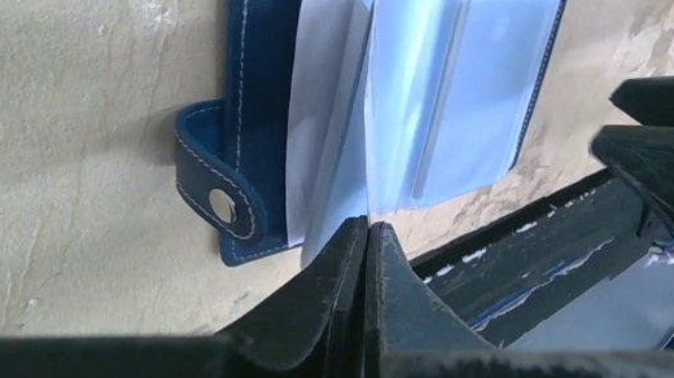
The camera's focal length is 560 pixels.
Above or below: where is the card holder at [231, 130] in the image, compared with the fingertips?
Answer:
Above.
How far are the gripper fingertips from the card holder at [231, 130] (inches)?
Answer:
About 2.1 inches.
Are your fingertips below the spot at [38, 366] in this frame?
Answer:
No.
